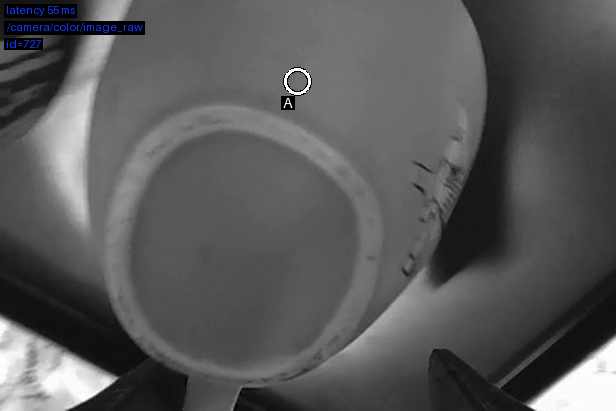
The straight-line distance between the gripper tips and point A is 8 cm.
